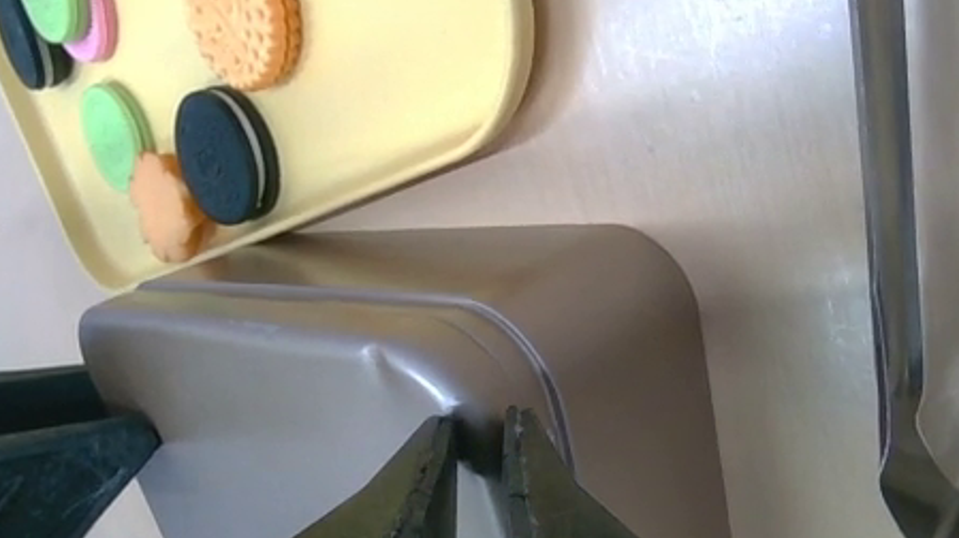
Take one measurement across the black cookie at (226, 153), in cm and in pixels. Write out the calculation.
True size ≈ 4.2 cm
Endpoints: (205, 90), (248, 218)
Size in the image = √((248 - 205)² + (218 - 90)²) = 135 px
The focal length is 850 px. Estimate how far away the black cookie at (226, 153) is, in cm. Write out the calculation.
Depth = focal length × true size / size in the image = 850 × 4.2 / 135 = 26.4 cm
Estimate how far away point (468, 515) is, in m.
0.152
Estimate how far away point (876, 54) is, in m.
0.142
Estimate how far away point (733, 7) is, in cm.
15.6
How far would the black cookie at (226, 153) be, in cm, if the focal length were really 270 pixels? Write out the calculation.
Depth = focal length × true size / size in the image = 270 × 4.2 / 135 = 8.4 cm
